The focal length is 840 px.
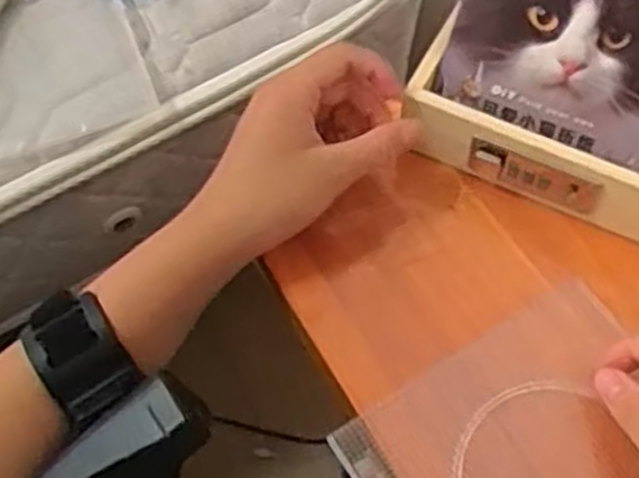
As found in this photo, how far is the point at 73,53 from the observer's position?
71.7 cm

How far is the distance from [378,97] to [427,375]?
0.13 metres

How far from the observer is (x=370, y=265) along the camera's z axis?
40.9cm

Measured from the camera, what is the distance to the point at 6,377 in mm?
372

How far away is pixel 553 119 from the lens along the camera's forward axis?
1.312 feet

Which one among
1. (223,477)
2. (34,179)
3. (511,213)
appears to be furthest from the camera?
(223,477)

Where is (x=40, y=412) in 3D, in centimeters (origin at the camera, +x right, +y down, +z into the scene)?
(-12.0, 7.5, 37.1)

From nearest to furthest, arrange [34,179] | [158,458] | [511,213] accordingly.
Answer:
[158,458] → [511,213] → [34,179]

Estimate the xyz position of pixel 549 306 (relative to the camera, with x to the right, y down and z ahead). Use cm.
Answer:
(10.7, 3.1, 38.9)

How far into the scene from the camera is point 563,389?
0.37 meters

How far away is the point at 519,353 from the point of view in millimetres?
377

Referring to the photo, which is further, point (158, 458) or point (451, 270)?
point (451, 270)

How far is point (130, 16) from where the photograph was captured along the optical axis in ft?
2.42

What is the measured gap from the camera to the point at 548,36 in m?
0.39

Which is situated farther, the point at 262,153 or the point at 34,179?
the point at 34,179

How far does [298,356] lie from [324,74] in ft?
2.50

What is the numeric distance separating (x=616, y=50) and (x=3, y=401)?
313 mm

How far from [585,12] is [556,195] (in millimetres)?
87

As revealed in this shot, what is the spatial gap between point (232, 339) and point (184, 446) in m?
0.78

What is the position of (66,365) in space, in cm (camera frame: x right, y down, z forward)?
(-11.0, 5.5, 37.1)

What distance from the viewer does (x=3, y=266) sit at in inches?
27.89

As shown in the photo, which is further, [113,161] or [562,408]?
[113,161]

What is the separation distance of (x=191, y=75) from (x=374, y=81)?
344 mm
